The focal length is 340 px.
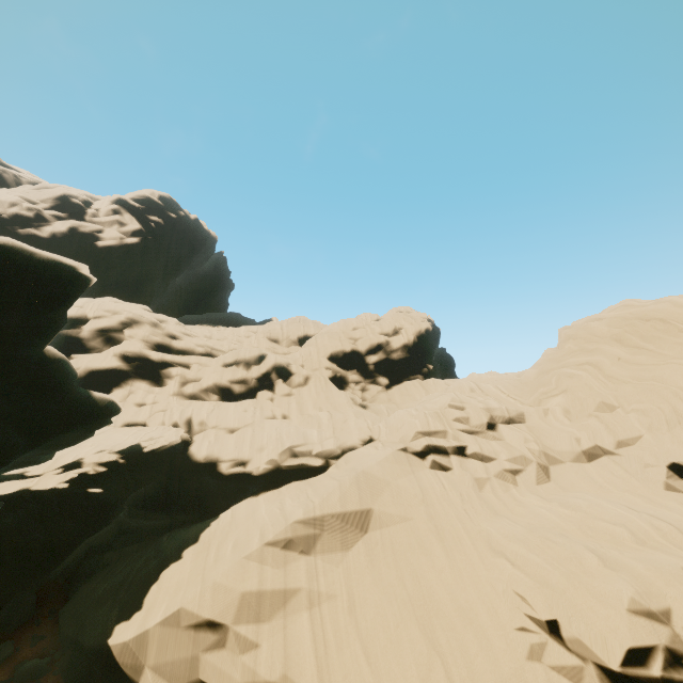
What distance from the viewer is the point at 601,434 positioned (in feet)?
57.0

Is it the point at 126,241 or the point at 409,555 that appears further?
the point at 126,241

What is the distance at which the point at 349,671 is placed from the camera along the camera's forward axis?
39.8ft

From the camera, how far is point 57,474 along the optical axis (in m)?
17.3

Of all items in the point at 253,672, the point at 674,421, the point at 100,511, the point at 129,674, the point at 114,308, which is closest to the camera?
the point at 253,672

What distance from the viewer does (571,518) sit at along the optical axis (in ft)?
47.1

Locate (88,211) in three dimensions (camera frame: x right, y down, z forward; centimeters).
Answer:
(-3660, -1872, 4931)

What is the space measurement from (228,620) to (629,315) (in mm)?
28906

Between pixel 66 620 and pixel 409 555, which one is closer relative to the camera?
pixel 409 555

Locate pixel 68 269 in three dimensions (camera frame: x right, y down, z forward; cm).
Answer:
(-721, -191, 903)

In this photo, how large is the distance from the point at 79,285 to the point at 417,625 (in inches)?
633

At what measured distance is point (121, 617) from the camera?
1514 centimetres

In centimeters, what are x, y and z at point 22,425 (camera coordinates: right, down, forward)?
(-791, 208, 848)

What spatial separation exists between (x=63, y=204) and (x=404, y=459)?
5844cm

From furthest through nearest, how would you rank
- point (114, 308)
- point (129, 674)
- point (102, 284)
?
point (102, 284) > point (114, 308) > point (129, 674)

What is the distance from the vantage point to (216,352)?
34.3 m

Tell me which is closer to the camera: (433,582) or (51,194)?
(433,582)

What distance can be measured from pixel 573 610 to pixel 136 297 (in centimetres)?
5585

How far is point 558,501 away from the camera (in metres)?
15.4

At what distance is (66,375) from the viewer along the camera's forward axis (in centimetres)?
1029

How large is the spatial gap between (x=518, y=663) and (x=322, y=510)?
28.6 feet

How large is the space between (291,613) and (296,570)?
1.45 meters

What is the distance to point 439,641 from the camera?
477 inches
